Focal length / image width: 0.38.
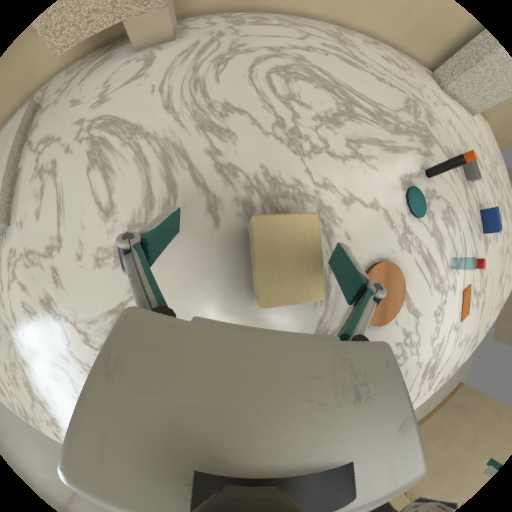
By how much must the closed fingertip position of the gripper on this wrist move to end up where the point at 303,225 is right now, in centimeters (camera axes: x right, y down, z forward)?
(4.4, -1.2, 1.8)

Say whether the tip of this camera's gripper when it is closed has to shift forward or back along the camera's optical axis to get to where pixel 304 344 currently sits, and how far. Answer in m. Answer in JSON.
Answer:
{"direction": "back", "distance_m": 0.119}

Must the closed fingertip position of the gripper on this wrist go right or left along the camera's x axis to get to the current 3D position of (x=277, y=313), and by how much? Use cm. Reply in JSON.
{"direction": "right", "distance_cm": 2.4}

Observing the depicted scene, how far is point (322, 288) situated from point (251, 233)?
92 millimetres

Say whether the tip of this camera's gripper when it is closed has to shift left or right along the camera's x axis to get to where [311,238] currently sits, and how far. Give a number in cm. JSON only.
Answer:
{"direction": "right", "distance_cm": 5.3}

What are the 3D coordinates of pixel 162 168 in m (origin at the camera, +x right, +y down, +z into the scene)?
(-0.125, -0.117, 0.222)

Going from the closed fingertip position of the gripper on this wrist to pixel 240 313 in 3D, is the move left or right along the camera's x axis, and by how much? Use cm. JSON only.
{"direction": "left", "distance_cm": 2.2}

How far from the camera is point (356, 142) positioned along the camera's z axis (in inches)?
9.96

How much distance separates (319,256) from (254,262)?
66 mm

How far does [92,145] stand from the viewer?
0.21 meters

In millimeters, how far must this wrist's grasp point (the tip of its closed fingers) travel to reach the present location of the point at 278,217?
31

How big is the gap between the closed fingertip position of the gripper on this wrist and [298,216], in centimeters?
4.8

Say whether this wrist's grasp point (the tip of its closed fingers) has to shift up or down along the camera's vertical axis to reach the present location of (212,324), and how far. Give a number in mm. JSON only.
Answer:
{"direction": "down", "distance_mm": 40}

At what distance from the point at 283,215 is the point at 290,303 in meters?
0.09

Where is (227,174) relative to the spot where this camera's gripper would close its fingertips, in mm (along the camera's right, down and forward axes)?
(-39, -85, 60)

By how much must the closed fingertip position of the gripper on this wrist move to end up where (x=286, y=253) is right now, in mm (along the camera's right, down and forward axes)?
(27, 16, 15)

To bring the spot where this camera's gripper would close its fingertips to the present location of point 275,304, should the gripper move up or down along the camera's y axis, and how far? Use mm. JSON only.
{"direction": "down", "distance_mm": 65}

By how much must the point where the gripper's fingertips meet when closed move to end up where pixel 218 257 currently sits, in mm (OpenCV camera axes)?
(-48, 20, 58)

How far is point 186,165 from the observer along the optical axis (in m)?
0.23

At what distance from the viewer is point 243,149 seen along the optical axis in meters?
0.23
